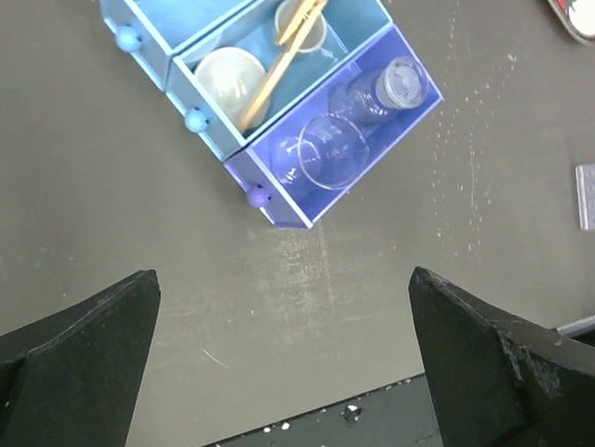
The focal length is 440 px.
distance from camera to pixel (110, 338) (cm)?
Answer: 10.7 cm
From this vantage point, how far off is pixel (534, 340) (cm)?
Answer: 8.7 cm
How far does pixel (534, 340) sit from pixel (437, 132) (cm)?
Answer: 40.4 cm
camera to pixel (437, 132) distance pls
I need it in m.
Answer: 0.462 m
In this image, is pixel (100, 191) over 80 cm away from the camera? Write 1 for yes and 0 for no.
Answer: 0
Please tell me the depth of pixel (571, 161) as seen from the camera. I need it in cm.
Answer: 53.2 cm
